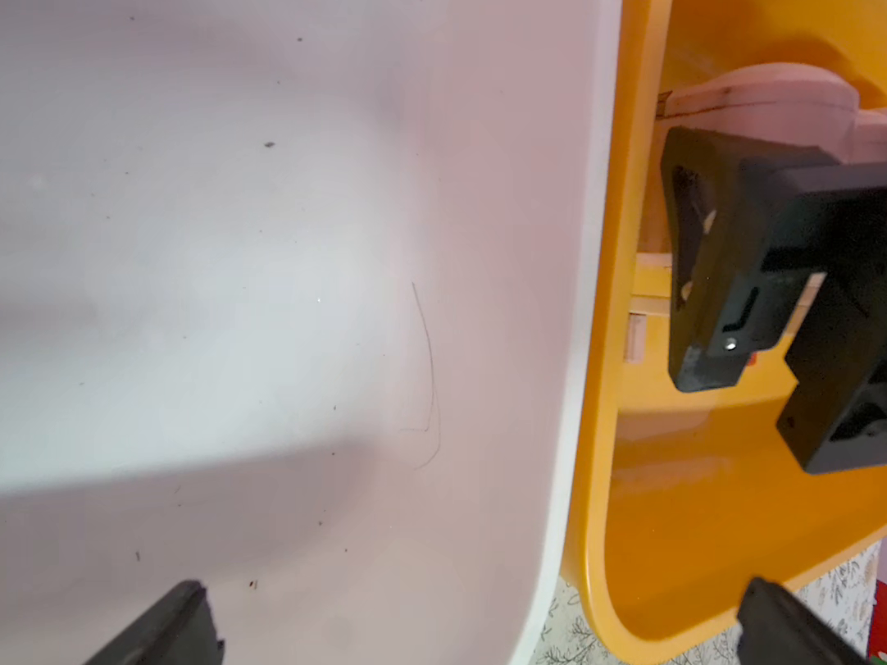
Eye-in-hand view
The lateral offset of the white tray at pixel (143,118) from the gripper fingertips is 8.4 cm to the left.
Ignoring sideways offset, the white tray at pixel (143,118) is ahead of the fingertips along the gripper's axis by 7.6 cm.
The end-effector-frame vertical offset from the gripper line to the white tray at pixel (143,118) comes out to 6.2 cm up.
